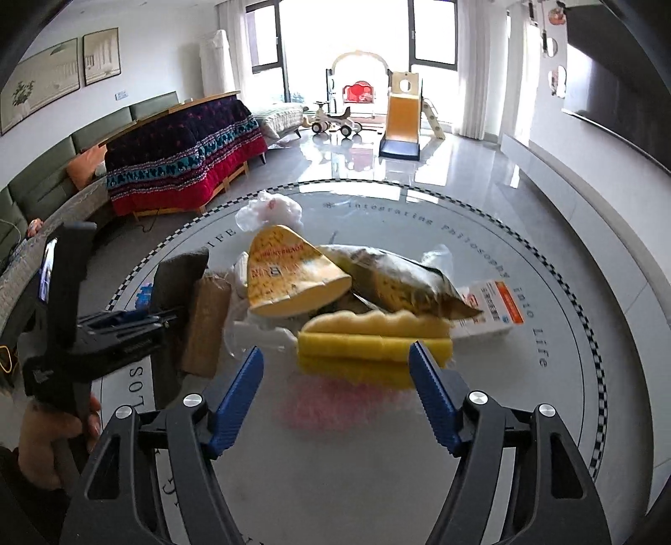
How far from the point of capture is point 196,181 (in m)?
1.135

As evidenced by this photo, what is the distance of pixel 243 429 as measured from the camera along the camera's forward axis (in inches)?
7.83

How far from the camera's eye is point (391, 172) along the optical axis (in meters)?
1.655

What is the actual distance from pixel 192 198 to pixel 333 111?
1.997 m

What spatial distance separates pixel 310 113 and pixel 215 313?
2.950 metres

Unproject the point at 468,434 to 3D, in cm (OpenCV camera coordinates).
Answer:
(3.8, 4.4, 5.8)

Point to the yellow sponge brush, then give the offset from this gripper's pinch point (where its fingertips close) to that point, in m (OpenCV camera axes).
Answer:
[373,348], offset (0.023, 0.005, 0.029)

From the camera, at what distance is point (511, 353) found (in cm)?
23.7

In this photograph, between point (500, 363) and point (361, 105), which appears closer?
point (500, 363)

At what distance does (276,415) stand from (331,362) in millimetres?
95

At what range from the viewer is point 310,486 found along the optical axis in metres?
0.163

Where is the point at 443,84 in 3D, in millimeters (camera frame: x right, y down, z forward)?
(1316, -2434, 2266)

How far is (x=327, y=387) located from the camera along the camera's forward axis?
0.750 ft

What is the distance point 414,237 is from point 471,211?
0.174 metres

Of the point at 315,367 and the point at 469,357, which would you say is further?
the point at 469,357

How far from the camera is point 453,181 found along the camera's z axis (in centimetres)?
158.0

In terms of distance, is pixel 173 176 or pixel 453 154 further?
pixel 453 154

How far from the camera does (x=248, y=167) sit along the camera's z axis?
1.817m
